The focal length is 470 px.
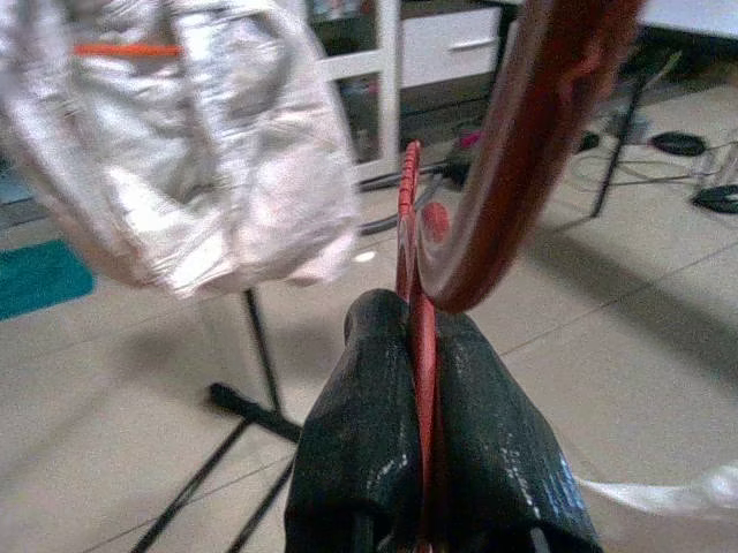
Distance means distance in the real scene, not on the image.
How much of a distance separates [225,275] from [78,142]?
19.3 centimetres

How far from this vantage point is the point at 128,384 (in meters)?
0.966

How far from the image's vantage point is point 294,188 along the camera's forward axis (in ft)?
1.731

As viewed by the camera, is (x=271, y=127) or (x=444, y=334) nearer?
(x=444, y=334)

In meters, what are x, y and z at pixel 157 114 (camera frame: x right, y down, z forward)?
(-0.207, -0.153, 0.447)

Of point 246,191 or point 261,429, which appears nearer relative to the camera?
point 246,191

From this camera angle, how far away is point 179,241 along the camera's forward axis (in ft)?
1.637

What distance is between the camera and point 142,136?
464 millimetres

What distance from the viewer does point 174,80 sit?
43.9cm

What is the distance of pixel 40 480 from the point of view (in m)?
0.829

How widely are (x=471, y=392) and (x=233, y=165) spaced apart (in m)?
0.458

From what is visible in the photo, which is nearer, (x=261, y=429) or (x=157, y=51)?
(x=157, y=51)

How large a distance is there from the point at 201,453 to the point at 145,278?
47.7 centimetres

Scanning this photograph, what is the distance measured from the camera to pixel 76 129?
0.461m

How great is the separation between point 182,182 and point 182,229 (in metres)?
0.051

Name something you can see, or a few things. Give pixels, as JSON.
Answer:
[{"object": "red hanger", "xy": [509, 150]}]

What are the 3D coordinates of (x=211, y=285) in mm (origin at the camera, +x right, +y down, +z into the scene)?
(-180, 11, 522)

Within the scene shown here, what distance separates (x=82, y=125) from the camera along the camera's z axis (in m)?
0.464
